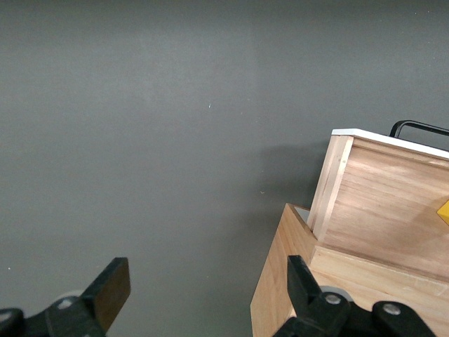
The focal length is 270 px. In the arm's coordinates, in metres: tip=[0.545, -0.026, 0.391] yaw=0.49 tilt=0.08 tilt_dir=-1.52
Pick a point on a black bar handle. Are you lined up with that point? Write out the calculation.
Black bar handle: pixel (400, 124)
Going straight down, the gripper lands at: (228, 170)
Error right in the image ≈ 0.256 m
Error up in the image ≈ 0.088 m
Image right, in the arm's axes = (cos(yaw), sin(yaw)) = (cos(0.49), sin(0.49)) = (0.882, 0.471)
Image up, in the arm's axes = (-sin(yaw), cos(yaw)) = (-0.471, 0.882)
Move = error right · image right + error up · image up = 0.256 · (0.882, 0.471) + 0.088 · (-0.471, 0.882) = (0.184, 0.198) m
New position = tip + move = (0.545, -0.026) + (0.184, 0.198) = (0.729, 0.172) m
Distance to move = √(0.184² + 0.198²) = 0.270 m
Lined up (within 0.02 m)? 0.270 ≥ 0.02, so no
